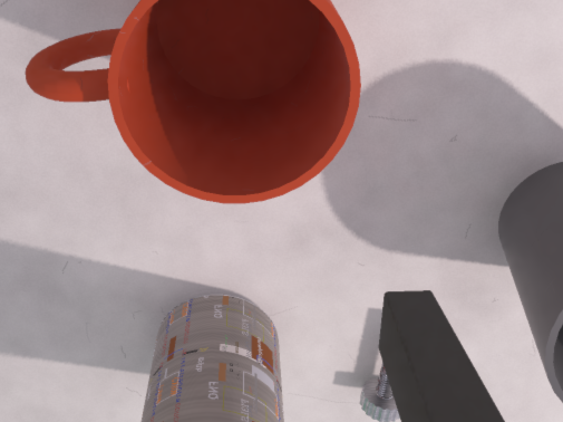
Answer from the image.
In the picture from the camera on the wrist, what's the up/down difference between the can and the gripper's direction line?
Target offset 14.8 cm down.

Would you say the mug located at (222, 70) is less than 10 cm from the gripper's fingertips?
No

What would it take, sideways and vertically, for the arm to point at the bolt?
The move is 9.0 cm to the right and 20.9 cm down.

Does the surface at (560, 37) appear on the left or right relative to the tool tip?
I'd say right.

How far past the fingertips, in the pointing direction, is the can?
The can: 14.1 cm.

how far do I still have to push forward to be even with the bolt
Something like 18.2 cm.

